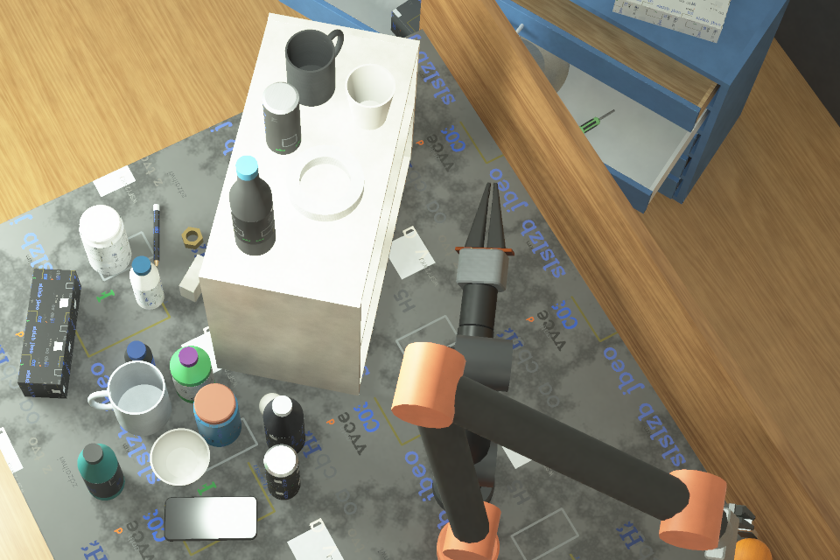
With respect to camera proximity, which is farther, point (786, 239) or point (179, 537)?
point (786, 239)

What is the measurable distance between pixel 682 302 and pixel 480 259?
0.352m

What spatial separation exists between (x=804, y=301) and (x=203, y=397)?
1.493m

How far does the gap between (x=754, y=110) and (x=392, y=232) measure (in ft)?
3.978

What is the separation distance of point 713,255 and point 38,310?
1.522 meters

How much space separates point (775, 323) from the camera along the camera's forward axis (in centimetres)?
360.5

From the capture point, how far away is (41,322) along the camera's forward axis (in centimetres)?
278.3

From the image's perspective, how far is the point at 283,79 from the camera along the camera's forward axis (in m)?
2.622

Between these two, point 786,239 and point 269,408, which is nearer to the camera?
point 269,408

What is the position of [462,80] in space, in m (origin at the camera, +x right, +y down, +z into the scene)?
(0.075, -0.352, 3.031)

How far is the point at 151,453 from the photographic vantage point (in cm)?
273.8

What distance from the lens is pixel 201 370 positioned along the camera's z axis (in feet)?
8.927

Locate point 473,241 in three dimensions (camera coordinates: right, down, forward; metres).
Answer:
(0.087, -0.061, 2.774)

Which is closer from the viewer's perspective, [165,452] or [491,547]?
[491,547]

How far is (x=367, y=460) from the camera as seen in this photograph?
9.128 feet

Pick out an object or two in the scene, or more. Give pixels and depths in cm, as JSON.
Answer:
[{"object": "box", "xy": [192, 280], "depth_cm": 284.9}, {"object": "can", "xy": [282, 118], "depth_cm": 246.3}]

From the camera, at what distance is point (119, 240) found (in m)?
2.797

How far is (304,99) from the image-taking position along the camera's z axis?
258.6 cm
